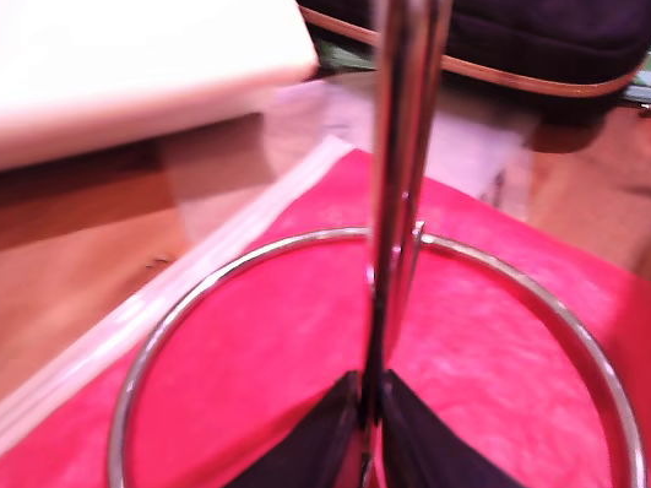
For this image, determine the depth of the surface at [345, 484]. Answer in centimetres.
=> Depth: 10.1 centimetres.
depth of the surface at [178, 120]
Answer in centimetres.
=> It's roughly 19.8 centimetres from the lens.
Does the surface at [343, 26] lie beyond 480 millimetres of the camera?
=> no
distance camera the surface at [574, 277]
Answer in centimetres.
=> The camera is 18.4 centimetres from the surface at [574, 277].
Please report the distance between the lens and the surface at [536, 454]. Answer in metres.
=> Approximately 0.140 metres.
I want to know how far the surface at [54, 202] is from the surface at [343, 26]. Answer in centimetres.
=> Roughly 14.5 centimetres in a straight line.
